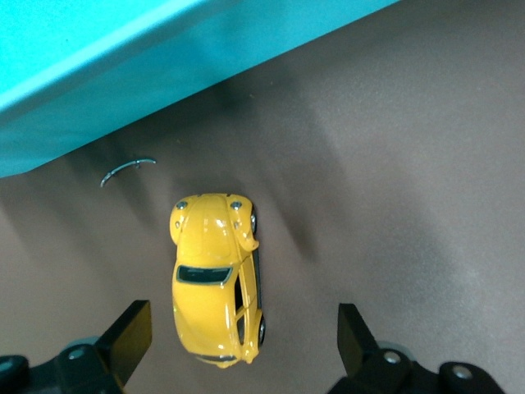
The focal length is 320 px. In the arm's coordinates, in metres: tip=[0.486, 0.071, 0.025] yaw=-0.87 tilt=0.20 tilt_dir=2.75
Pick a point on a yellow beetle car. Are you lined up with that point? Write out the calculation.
Yellow beetle car: at (216, 277)
Going straight down, the gripper lands at: (251, 307)
Gap right in the picture ≈ -0.016 m
Gap up in the picture ≈ 0.020 m
Picture right, in the arm's axes = (cos(yaw), sin(yaw)) = (cos(-0.87), sin(-0.87)) = (0.645, -0.764)
Picture up, in the arm's axes = (-sin(yaw), cos(yaw)) = (0.764, 0.645)
Move = gap right * picture right + gap up * picture up = -0.016 * (0.645, -0.764) + 0.020 * (0.764, 0.645) = (0.005, 0.025) m
Target = tip + move = (0.486, 0.071) + (0.005, 0.025) = (0.491, 0.096) m
Length of the move = sqrt(0.005^2 + 0.025^2) = 0.025 m
Lined up (within 0.02 m)? 0.025 >= 0.02, so no
